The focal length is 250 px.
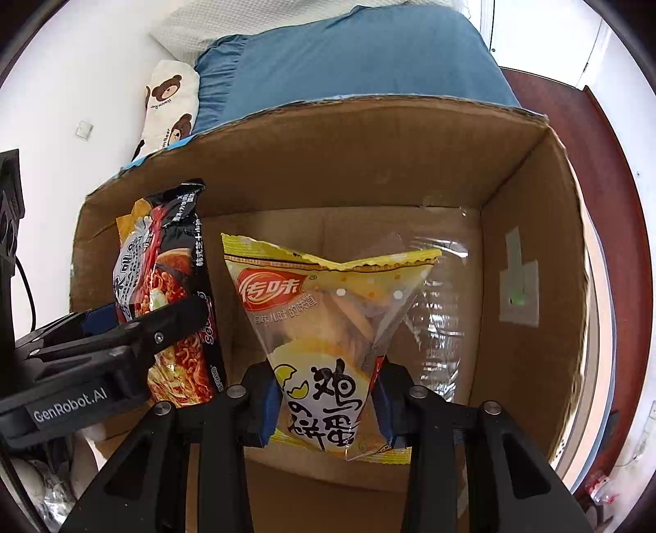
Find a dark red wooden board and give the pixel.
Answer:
(607,197)

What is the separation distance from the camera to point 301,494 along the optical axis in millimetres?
149

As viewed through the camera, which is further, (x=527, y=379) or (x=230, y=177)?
(x=230, y=177)

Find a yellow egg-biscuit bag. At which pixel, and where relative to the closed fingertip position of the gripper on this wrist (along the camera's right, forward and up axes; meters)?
(324,328), offset (-0.002, -0.043, 0.019)

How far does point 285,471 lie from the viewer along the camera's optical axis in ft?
0.58

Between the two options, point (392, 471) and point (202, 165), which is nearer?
point (202, 165)

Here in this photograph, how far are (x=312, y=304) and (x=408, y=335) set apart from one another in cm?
9.5

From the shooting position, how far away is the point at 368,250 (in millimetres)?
173

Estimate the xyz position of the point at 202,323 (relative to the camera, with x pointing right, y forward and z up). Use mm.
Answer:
(-66, 120, -24)

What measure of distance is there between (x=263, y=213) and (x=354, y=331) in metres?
0.14

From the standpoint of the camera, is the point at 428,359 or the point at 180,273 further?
the point at 428,359

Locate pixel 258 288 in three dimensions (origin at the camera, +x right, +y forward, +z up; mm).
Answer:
(-26, 92, -4)

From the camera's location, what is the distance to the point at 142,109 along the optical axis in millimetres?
789

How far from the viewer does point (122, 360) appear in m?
0.06

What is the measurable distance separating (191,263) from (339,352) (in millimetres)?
90

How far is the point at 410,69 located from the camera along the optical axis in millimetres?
540

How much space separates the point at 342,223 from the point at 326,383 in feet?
0.39

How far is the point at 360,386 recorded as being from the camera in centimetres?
8.5

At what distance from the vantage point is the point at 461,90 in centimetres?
48.3
